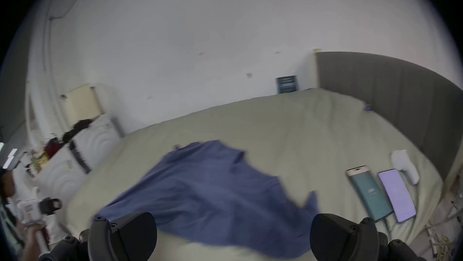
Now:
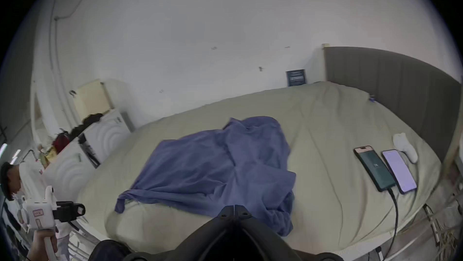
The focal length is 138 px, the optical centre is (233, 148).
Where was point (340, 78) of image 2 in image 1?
[333, 85]
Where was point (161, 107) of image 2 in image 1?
[150, 115]
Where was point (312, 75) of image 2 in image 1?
[304, 81]
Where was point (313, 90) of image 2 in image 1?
[304, 98]
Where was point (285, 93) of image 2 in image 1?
[274, 101]
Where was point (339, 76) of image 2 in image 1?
[332, 83]
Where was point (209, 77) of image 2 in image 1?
[197, 84]
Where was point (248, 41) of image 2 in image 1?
[238, 47]
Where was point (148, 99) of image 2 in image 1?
[137, 106]
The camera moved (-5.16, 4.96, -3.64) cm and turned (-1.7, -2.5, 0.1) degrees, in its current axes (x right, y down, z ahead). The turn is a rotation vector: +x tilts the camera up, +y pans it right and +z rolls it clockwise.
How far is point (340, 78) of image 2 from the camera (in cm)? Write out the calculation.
In image 1: (333, 85)
Lens distortion: too large to triangulate
Depth by eye ≈ 71.3 cm
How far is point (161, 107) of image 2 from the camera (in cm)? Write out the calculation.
In image 1: (150, 115)
Lens distortion: too large to triangulate
Depth by eye ≈ 132.8 cm
